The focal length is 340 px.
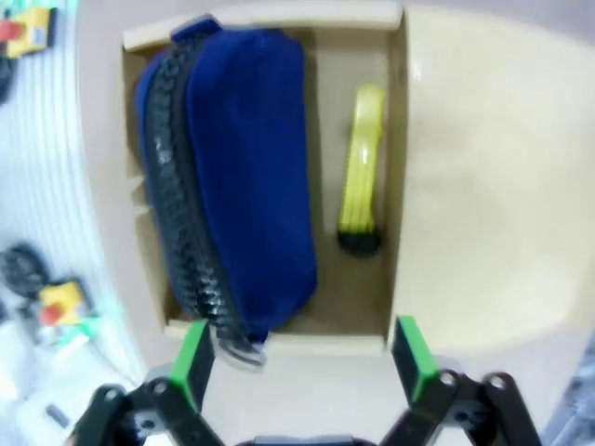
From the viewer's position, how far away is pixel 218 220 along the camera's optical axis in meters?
0.172

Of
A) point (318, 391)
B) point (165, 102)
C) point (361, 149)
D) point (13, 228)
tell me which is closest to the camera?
point (165, 102)

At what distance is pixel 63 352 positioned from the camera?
517mm

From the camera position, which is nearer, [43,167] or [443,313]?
[443,313]

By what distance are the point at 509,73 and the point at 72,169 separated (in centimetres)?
58.4

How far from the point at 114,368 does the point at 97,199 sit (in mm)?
464

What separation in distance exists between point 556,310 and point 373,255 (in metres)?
0.174

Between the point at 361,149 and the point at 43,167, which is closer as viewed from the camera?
the point at 361,149

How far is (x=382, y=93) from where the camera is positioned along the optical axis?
246mm

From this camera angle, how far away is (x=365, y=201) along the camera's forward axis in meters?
0.271

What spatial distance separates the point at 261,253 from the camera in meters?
0.211

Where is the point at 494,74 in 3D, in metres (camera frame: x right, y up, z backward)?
(0.112, 0.089, -0.156)

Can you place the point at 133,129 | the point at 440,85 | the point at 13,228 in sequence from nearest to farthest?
the point at 440,85 < the point at 133,129 < the point at 13,228

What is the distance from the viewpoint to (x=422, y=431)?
0.259ft

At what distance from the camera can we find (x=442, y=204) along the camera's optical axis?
7.46 inches

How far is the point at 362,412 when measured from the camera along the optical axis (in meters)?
0.375

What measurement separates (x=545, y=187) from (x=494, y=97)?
0.231ft

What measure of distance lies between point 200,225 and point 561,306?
11.10 inches

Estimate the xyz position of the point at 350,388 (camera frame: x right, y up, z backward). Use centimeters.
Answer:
(6.2, -18.6, -36.2)

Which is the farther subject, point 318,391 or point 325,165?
point 318,391

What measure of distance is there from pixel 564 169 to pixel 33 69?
2.395 ft

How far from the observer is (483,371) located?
327mm

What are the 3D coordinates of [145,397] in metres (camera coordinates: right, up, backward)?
(-0.054, -0.059, -0.100)
